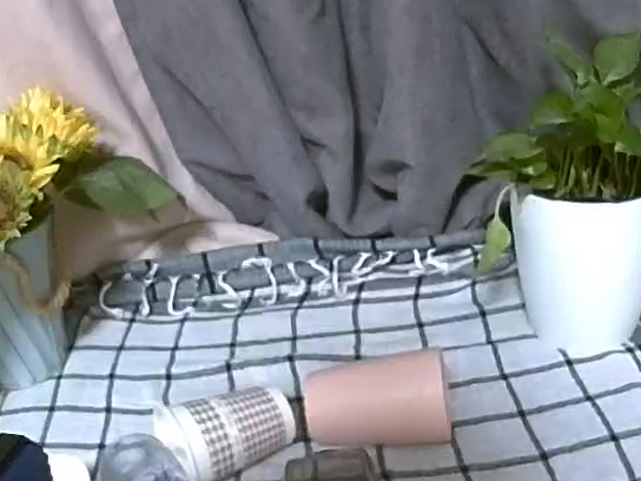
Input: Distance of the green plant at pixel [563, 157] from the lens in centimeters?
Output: 59.5 cm
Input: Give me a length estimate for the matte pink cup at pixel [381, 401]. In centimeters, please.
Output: 10.9 cm
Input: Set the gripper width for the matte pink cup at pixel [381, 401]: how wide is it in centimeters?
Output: 6.7 cm
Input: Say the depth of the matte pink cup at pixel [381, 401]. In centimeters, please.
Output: 52.6 cm
